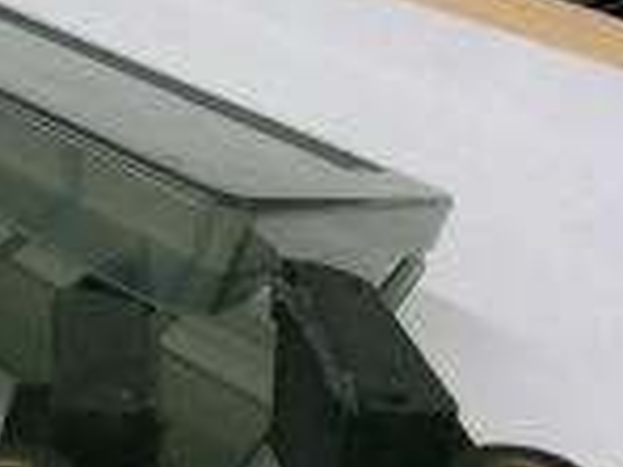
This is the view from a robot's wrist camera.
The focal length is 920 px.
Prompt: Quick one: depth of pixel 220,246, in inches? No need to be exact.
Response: 4 in

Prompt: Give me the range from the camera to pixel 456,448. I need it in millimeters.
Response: 76 mm

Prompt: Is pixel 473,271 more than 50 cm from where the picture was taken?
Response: No

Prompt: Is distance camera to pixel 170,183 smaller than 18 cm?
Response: Yes

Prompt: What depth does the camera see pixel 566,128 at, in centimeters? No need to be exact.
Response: 33 cm

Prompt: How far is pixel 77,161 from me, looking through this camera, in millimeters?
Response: 94 mm

